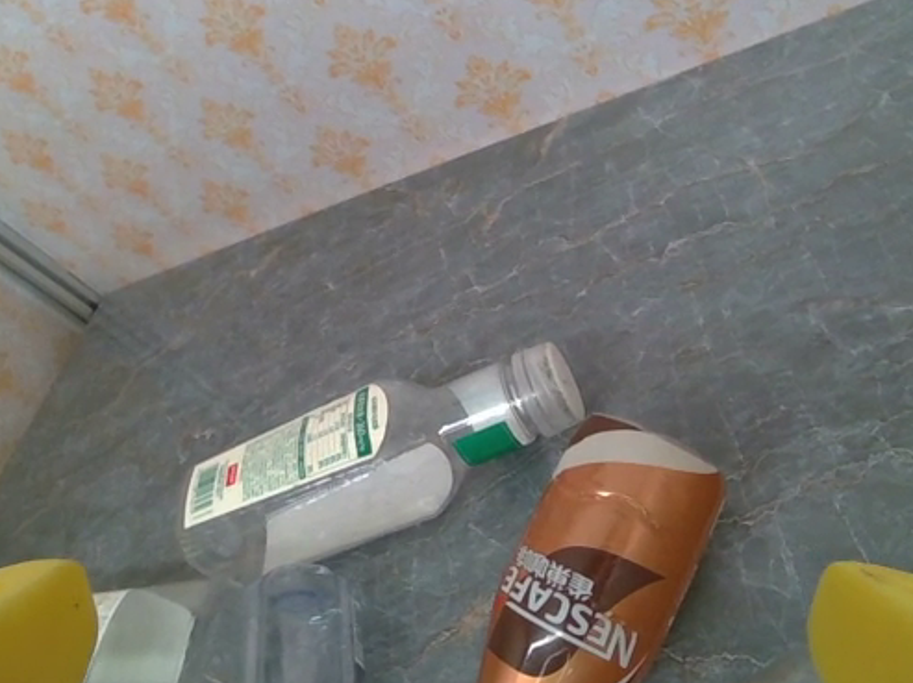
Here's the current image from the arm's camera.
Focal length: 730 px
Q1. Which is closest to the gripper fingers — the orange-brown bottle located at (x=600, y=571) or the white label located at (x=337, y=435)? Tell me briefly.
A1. The orange-brown bottle — that one's closer.

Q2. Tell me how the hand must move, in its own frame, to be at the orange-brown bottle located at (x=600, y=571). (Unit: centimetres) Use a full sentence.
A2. You'd move 4.9 cm to the right, 10.2 cm down and 10.7 cm forward.

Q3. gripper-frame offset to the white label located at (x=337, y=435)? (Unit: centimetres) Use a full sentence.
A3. You'd move 5.2 cm to the left, 11.9 cm down and 20.7 cm forward.

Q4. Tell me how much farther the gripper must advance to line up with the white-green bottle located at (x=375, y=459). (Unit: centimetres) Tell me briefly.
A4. 19.2 cm in the pointing direction.

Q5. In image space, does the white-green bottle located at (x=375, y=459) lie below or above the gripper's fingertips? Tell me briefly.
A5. The white-green bottle located at (x=375, y=459) appears above the gripper's fingertips in the image.

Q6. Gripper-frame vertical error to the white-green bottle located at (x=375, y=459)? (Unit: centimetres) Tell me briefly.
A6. Shift 12.1 cm down.

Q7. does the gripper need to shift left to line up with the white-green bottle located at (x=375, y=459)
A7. Yes

